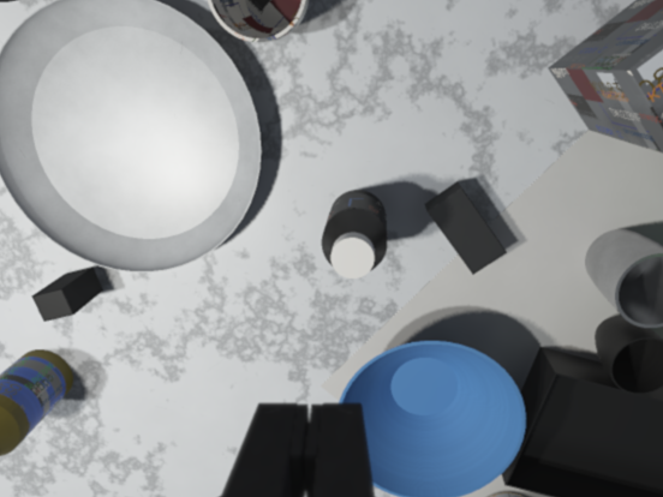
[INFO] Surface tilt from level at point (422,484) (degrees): 59
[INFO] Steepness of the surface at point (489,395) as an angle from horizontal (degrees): 51
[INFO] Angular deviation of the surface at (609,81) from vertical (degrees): 0
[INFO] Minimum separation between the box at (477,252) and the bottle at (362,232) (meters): 0.034
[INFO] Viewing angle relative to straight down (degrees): 19
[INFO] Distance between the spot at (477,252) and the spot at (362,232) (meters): 0.120
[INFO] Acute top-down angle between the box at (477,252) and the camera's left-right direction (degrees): 52
